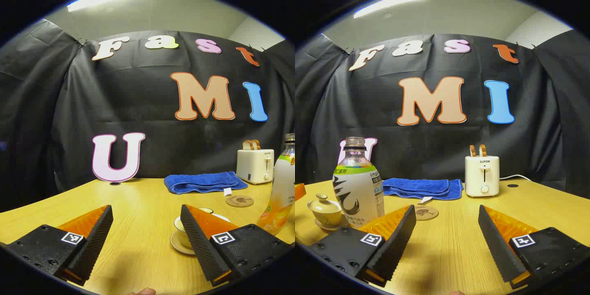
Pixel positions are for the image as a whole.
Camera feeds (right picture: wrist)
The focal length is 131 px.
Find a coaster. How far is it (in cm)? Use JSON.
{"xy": [427, 212], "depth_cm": 34.3}
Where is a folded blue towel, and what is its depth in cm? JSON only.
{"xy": [422, 187], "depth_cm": 52.9}
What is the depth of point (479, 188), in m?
0.453
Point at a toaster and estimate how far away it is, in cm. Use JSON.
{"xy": [481, 175], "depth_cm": 45.0}
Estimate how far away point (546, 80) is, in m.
0.671
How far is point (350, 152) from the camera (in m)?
0.131
